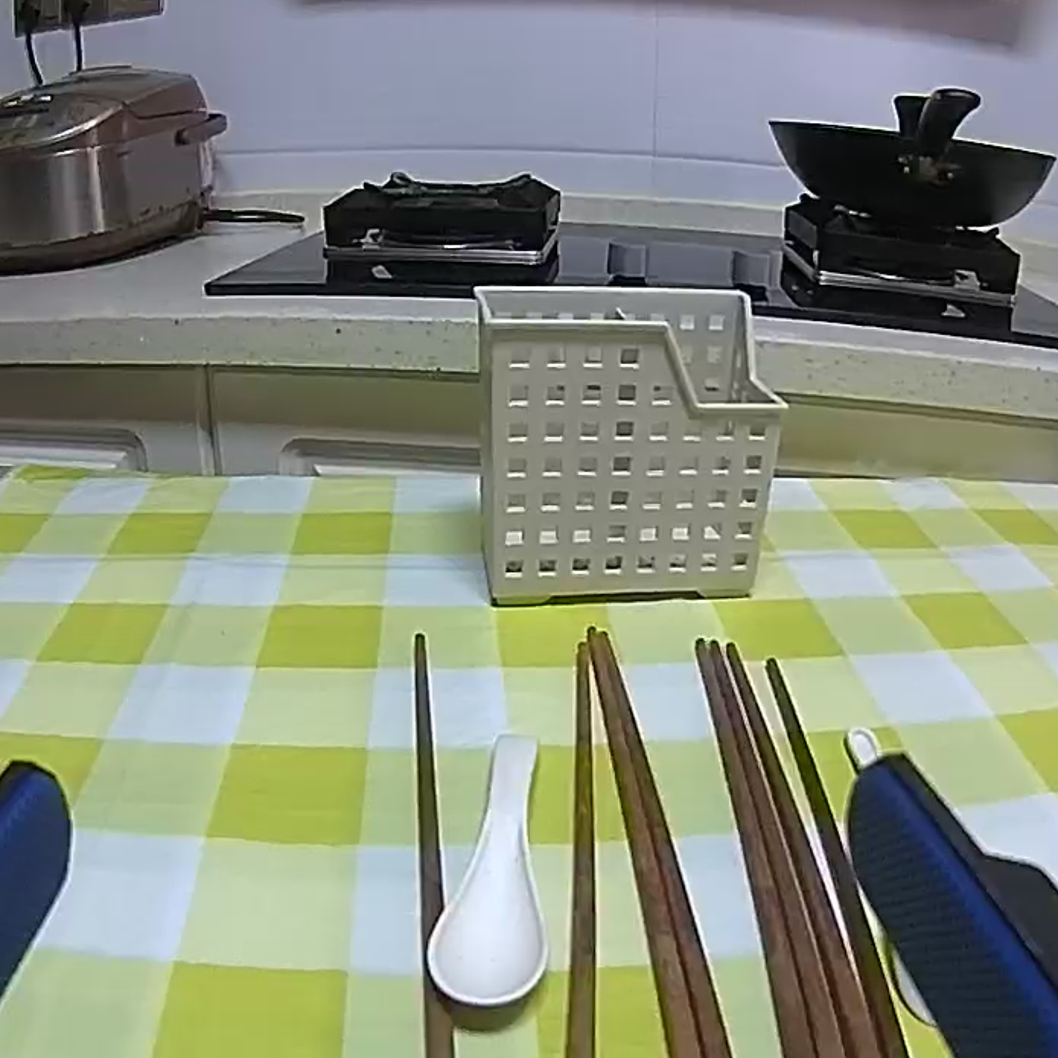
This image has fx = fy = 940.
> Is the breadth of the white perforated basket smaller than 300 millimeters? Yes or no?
Yes
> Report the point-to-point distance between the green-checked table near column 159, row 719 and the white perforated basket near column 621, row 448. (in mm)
246 millimeters
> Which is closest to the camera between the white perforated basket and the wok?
The white perforated basket
